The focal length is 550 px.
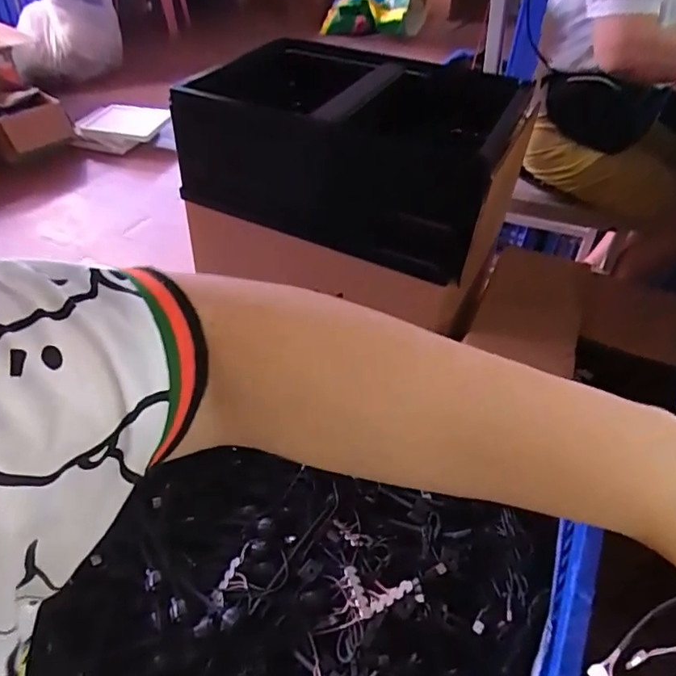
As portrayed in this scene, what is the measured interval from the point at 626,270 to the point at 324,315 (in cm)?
128.5

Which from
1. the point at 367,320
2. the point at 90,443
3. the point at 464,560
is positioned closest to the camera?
the point at 90,443

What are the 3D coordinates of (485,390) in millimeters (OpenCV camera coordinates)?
(64, 23, 239)

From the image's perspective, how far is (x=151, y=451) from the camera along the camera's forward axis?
219 mm

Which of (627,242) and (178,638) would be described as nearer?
(178,638)

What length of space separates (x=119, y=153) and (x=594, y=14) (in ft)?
6.419

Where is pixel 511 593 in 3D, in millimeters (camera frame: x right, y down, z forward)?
(225, 331, 719)

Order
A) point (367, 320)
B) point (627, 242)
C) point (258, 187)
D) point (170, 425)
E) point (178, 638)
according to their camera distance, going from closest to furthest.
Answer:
point (170, 425) < point (367, 320) < point (178, 638) < point (258, 187) < point (627, 242)

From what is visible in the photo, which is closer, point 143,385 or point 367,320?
point 143,385

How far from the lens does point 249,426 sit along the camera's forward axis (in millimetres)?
262

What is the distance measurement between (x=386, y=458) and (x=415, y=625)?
0.522m

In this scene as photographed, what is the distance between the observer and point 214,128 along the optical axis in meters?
1.056

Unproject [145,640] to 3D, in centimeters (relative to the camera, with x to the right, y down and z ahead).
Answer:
(-23.8, 37.4, 67.8)

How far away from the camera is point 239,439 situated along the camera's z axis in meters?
0.272

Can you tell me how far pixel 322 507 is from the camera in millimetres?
819

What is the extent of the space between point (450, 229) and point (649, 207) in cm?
71.4

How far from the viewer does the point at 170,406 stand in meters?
0.222

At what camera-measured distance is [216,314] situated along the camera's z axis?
0.791ft

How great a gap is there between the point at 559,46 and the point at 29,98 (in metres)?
2.024

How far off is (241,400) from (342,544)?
58.3 centimetres

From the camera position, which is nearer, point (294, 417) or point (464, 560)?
point (294, 417)

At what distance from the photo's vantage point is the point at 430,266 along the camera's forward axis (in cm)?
98.5

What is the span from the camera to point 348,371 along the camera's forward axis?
247mm
